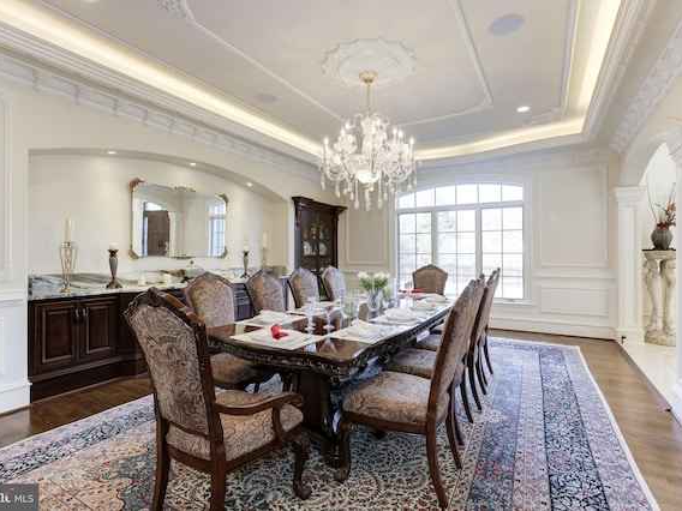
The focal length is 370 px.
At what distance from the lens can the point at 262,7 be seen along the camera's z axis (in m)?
2.56

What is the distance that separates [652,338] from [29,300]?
6980 millimetres

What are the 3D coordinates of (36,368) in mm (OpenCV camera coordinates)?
(-2540, 945, 3083)

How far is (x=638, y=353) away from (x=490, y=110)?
3.39 meters

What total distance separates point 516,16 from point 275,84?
85.5 inches

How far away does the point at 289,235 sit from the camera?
597 centimetres

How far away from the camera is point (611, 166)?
523 centimetres

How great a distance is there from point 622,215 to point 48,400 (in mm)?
6735

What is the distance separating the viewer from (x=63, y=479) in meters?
2.00

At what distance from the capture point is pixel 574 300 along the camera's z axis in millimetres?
5466

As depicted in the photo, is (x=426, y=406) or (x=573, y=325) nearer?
(x=426, y=406)

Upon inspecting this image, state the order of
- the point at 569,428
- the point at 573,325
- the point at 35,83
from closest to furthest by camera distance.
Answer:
the point at 569,428 < the point at 35,83 < the point at 573,325

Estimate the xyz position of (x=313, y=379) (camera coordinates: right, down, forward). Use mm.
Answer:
(-159, 726, 2168)

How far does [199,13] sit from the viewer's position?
261 cm

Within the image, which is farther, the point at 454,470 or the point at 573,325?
the point at 573,325

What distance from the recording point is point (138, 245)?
4199 millimetres

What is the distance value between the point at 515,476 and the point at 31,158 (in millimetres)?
4530

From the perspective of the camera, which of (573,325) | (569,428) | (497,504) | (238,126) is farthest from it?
(573,325)

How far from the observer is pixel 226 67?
337 cm

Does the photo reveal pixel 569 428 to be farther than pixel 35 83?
No

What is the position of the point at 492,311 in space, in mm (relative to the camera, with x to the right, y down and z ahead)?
(2492, 915, 6095)

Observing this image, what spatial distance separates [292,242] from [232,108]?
2.29 m

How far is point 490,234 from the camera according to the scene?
20.4 feet
